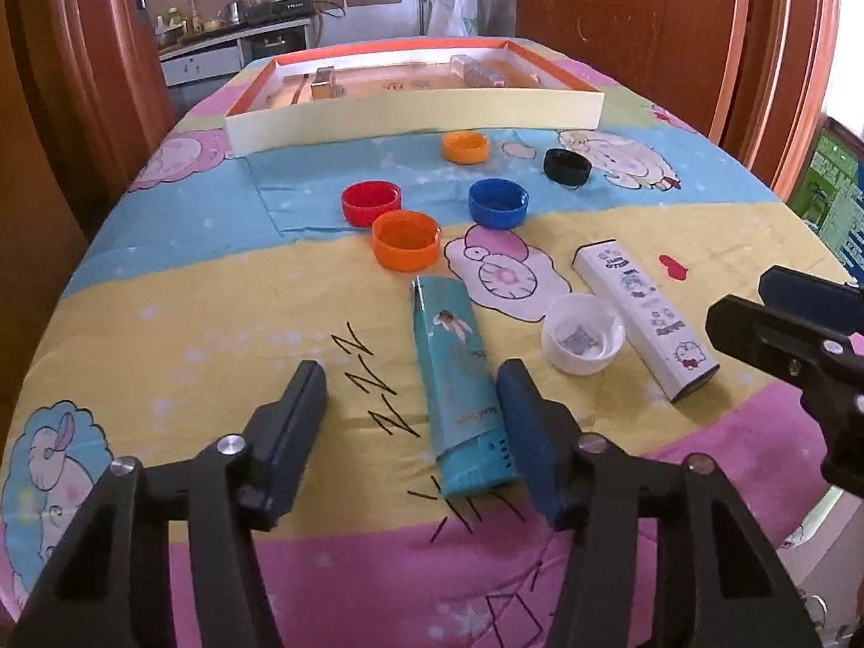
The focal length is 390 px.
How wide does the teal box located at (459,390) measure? about 2.1 centimeters
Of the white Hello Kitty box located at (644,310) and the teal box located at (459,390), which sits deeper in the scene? the white Hello Kitty box
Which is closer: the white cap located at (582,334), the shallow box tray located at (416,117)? the white cap
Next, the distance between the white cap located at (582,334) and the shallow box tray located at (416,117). about 19.6 centimeters
